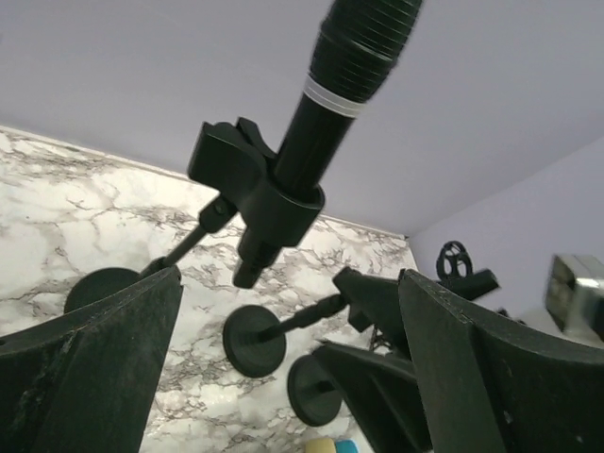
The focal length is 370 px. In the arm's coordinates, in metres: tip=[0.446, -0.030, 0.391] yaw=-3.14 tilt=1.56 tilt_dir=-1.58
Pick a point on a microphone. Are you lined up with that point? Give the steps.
Microphone: at (363, 35)
Going straight down, the gripper lands at: (56, 424)
Offset right in the image ≈ -0.008 m, ignoring height (the point only appears right of the landing spot because of the viewpoint)
Offset up in the image ≈ 0.101 m
Image right, in the arm's axes = (cos(yaw), sin(yaw)) = (cos(-3.14), sin(-3.14)) = (-1.000, -0.002)
Image up, in the arm's axes = (-sin(yaw), cos(yaw)) = (0.002, -1.000)
Move = offset right · image right + offset up · image up = -0.008 · (-1.000, -0.002) + 0.101 · (0.002, -1.000) = (0.008, -0.101) m
Target = tip + move = (0.446, -0.030) + (0.008, -0.101) = (0.454, -0.131) m
Distance to move = √(0.008² + (-0.101)²) = 0.101 m
Lined up (within 0.02 m)? 0.101 ≥ 0.02, so no
